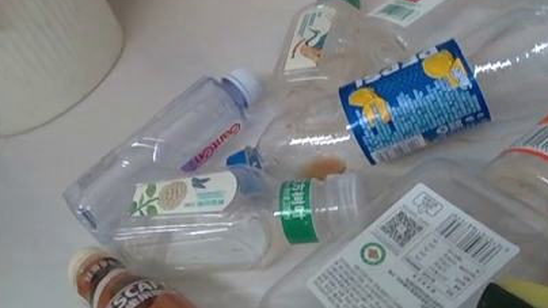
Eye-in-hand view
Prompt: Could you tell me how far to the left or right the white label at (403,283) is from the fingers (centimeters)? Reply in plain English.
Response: Measured left/right from the fingertips, the white label at (403,283) sits 9.3 cm to the right.

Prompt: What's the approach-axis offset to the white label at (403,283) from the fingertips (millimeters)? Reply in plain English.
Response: The remaining forward travel before the fingers are even with the white label at (403,283) is 123 mm.

